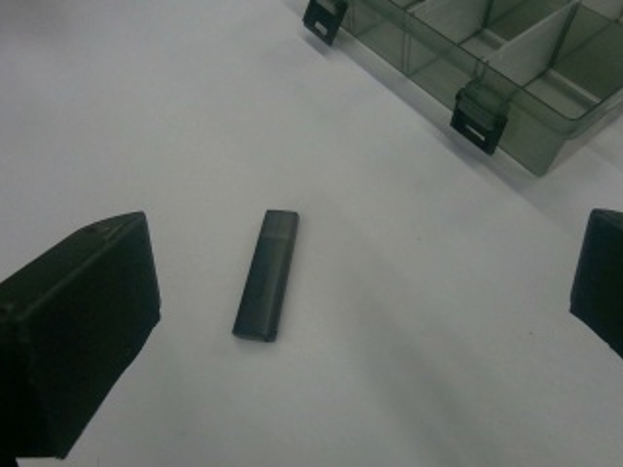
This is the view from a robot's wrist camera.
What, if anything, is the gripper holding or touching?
Nothing; its jaws are open and empty.
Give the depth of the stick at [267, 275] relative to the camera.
about 18.5 cm
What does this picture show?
A small dark stick-shaped object lies on a pale surface between the two dark jaws of a gripper, with part of a clear compartment box behind it.
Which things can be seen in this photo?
A small dark stick-shaped object, part of a see-through divided box with dark latches, two dark gripper jaws and a pale surface.
